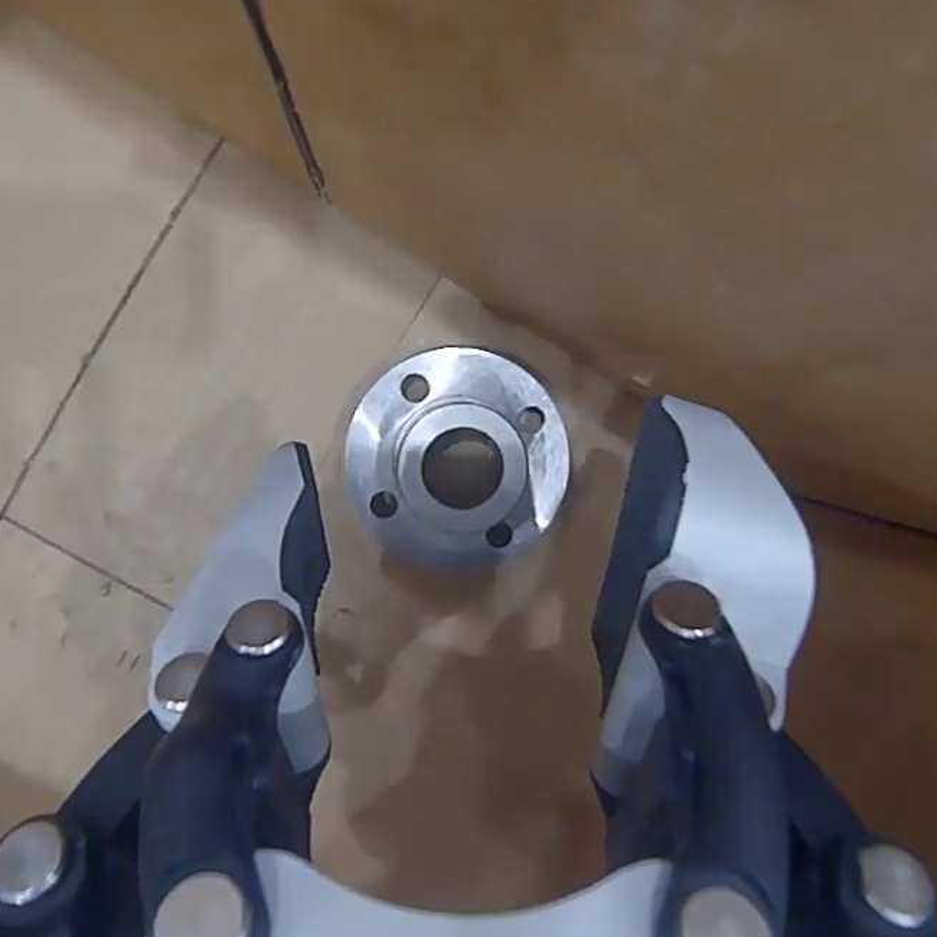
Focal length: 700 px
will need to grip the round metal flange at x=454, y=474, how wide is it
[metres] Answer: 0.054 metres
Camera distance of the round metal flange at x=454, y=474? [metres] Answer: 0.167 metres
